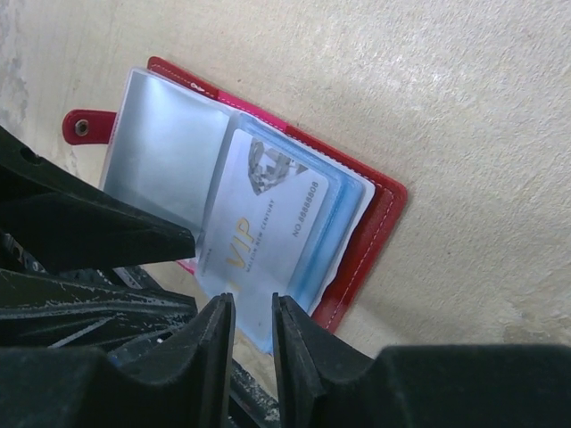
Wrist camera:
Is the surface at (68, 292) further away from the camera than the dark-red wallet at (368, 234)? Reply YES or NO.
NO
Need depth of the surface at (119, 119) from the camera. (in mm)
Its depth is about 205 millimetres.
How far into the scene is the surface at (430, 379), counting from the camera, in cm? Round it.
Estimated at 3 centimetres.
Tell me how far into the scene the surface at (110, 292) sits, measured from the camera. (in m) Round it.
Somewhere near 0.14 metres.
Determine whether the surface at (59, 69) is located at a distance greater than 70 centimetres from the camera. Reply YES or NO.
NO
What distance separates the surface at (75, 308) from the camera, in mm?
Maybe 128 millimetres.
